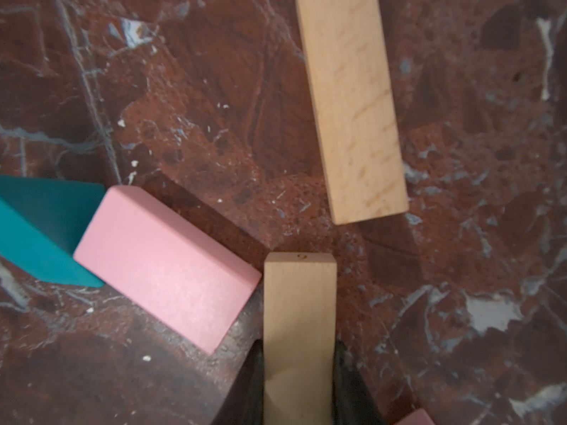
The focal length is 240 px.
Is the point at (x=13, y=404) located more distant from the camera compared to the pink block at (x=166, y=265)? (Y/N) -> Y
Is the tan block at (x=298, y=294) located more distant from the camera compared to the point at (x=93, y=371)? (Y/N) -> N
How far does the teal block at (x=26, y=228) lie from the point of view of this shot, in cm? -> Roughly 8cm from the viewpoint.
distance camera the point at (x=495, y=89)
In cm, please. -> 8cm from the camera.
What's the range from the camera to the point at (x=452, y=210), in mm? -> About 89mm from the camera.
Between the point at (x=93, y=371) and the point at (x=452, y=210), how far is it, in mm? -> Around 163mm.
